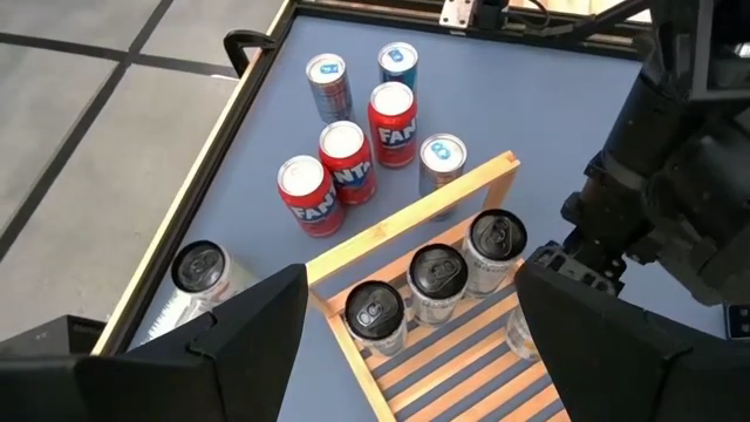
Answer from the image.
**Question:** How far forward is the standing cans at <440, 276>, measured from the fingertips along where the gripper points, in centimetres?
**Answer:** 20.9 centimetres.

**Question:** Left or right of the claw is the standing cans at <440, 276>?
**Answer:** Right.

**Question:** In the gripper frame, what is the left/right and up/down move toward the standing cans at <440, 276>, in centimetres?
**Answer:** Right: 4.5 centimetres, down: 11.5 centimetres.

